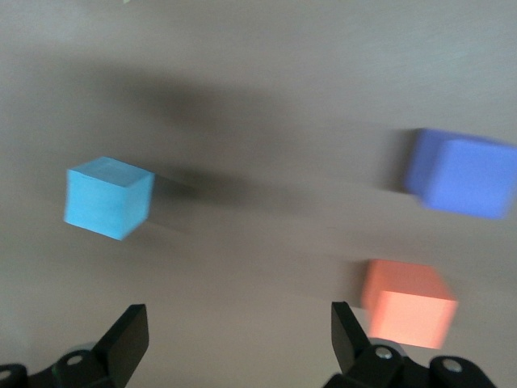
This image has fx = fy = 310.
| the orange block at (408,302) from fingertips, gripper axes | Right: 155 millimetres, down: 60 millimetres, forward: 129 millimetres |
